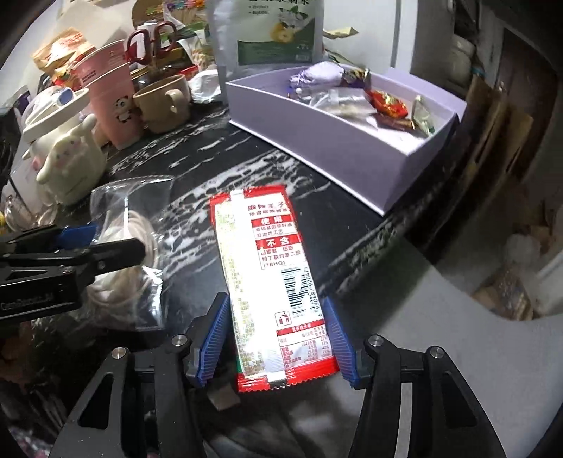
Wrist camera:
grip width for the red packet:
2in
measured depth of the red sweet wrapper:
9in
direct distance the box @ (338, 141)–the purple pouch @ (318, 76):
6in
